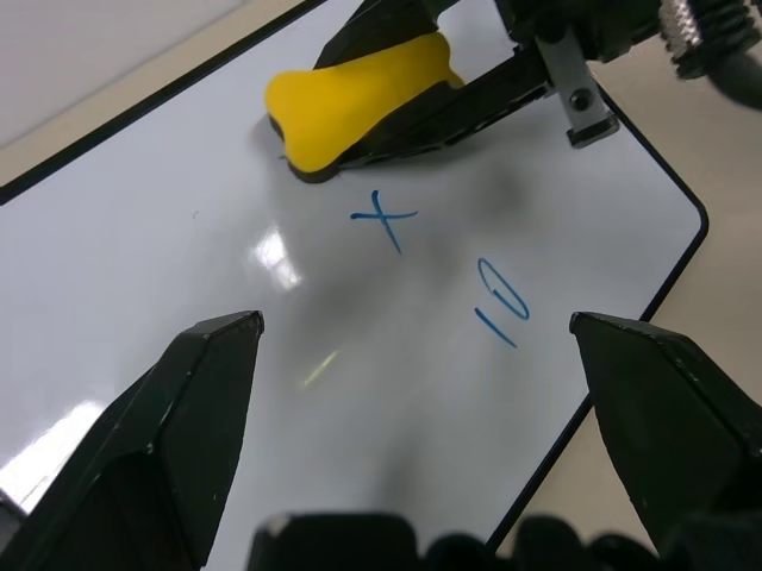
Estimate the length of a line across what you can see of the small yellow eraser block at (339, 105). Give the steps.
Real size ≈ 6.6 cm
Edge pixels: (280, 129), (448, 62)
Size in the image = √((448 − 280)² + (129 − 62)²) = 181 px
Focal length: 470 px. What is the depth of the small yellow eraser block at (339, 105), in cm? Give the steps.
Depth = focal length × real size / size in the image = 470 × 6.6 / 181 = 17.1 cm
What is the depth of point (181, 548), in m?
0.066
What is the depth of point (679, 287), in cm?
22.0
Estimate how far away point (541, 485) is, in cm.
17.9
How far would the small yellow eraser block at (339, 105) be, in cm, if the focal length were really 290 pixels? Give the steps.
Depth = focal length × real size / size in the image = 290 × 6.6 / 181 = 10.6 cm
